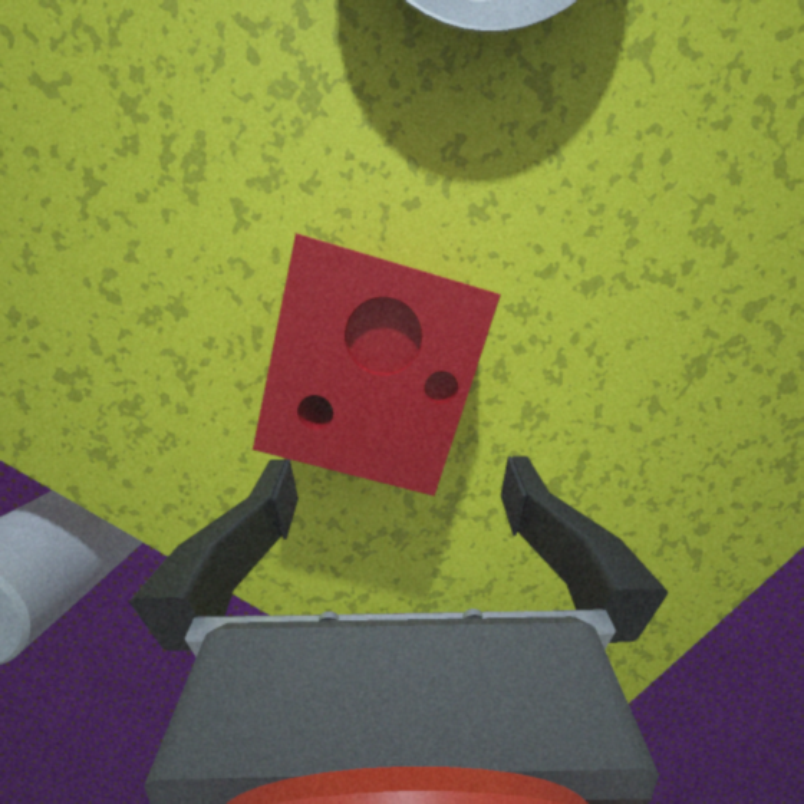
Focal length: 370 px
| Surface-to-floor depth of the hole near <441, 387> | 0.009m |
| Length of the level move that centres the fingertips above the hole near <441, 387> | 0.034m |
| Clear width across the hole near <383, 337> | 0.036m |
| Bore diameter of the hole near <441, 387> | 0.016m |
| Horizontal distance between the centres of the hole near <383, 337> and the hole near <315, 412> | 0.049m |
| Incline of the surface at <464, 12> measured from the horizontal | 37° |
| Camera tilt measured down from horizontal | 76° |
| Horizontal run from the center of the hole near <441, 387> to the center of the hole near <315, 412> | 0.062m |
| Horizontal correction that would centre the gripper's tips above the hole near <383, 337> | 0.052m |
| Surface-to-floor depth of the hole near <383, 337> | 0.008m |
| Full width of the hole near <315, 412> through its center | 0.018m |
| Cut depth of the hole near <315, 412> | 0.035m |
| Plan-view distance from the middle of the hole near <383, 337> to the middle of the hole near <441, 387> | 0.036m |
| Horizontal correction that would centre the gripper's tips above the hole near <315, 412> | 0.043m |
